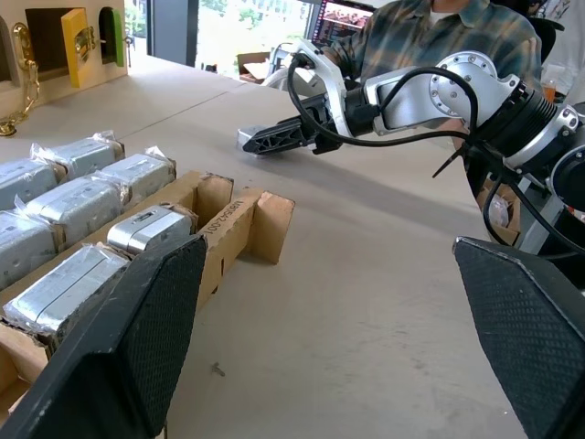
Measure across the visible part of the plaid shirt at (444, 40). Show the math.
Actual span ~ 50.4 cm
Opposite edges: (352, 35), (540, 46)
Span in the image = sqrt((540 - 352)**2 + (46 - 35)**2) = 188 px
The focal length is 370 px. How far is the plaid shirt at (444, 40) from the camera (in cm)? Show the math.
Depth = focal length * actual span / span in the image = 370 * 50.4 / 188 = 99.2 cm
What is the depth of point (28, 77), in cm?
38.7
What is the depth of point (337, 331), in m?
0.22
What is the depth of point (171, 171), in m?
0.26
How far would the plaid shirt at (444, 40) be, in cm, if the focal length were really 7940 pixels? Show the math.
Depth = focal length * actual span / span in the image = 7940 * 50.4 / 188 = 2128.6 cm
